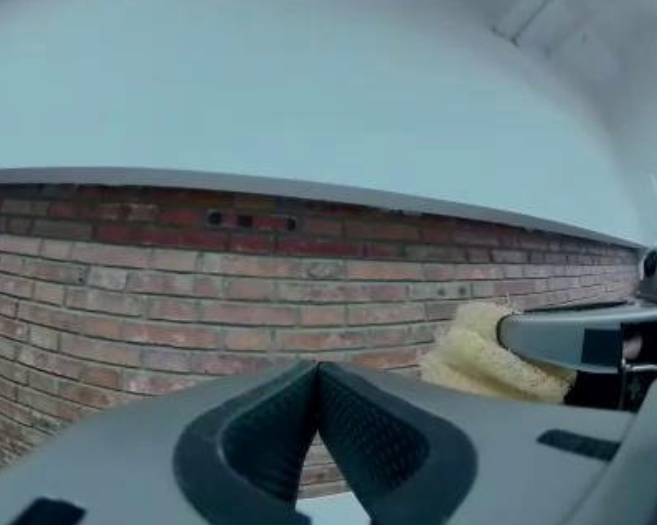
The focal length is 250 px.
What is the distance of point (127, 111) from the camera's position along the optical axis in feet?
1.36

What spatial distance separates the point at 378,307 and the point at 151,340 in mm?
562

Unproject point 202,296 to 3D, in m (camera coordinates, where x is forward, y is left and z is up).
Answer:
(0.537, 0.291, -0.082)

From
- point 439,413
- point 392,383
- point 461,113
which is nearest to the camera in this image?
point 439,413

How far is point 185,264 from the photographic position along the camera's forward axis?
537mm

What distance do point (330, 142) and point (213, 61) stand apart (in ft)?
1.29

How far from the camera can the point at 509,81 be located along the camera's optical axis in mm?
893

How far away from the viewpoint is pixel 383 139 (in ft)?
1.91

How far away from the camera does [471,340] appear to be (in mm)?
155

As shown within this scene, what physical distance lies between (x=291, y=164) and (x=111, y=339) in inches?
22.98

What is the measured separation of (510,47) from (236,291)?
2.03 meters

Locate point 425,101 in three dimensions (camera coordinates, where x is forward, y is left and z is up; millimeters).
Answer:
(660, -307, 493)

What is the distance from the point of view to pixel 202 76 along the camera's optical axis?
478 mm

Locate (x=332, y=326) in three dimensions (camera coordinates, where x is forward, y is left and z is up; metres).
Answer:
(0.608, -0.011, -0.157)

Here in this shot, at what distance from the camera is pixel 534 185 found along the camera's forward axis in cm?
75.5

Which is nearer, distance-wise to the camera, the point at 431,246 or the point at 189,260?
the point at 189,260

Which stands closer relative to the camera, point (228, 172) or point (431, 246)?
point (228, 172)

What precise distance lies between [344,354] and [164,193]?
0.61 metres

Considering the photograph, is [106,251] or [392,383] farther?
[106,251]

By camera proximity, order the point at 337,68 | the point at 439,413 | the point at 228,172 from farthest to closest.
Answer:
the point at 337,68
the point at 228,172
the point at 439,413

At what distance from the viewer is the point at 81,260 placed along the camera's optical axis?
460 millimetres

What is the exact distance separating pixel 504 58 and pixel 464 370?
1670mm

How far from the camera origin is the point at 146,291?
501mm
